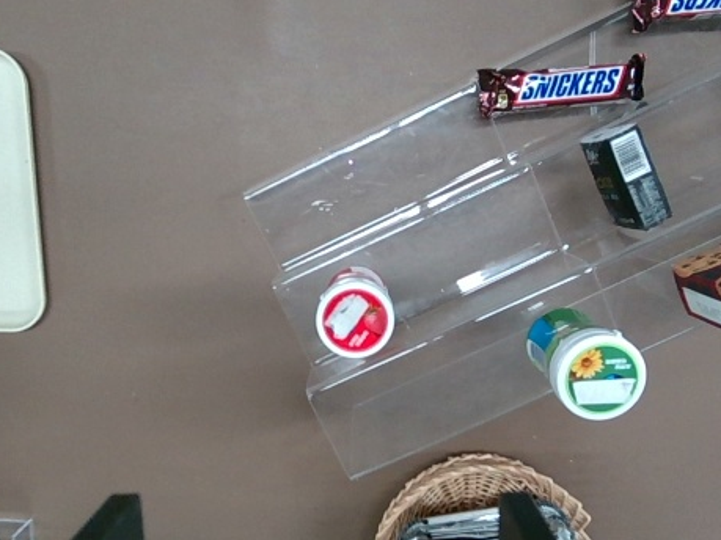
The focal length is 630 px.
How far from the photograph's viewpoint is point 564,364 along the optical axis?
35.3 centimetres

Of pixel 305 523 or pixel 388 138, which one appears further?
pixel 305 523

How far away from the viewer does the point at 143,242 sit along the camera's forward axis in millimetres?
567

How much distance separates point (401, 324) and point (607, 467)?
0.25 metres

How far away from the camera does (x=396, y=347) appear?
0.54 meters

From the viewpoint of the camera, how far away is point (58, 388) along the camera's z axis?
1.940 feet

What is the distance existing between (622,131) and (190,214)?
0.36 m

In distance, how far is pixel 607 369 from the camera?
354mm

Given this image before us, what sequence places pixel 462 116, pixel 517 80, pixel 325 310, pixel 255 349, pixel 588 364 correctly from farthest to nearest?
1. pixel 255 349
2. pixel 462 116
3. pixel 517 80
4. pixel 325 310
5. pixel 588 364

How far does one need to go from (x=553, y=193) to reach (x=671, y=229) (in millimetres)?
105

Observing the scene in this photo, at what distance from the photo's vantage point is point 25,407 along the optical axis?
1.955ft

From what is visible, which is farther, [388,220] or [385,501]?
[385,501]

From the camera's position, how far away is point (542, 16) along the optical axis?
0.53 metres

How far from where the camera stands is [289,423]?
1.948ft

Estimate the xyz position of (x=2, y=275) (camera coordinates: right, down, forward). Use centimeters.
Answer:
(-32.6, 0.5, 57.3)

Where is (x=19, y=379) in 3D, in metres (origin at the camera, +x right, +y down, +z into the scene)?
(-0.321, 0.103, 0.591)

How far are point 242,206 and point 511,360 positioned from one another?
0.880 ft

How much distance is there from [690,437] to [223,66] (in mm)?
546

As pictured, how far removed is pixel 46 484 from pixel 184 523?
0.14 m

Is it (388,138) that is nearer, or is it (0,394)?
(388,138)

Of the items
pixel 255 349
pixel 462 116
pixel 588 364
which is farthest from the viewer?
pixel 255 349

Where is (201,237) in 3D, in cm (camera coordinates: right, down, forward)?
(-14.3, -2.9, 56.5)

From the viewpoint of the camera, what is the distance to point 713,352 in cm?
57.2
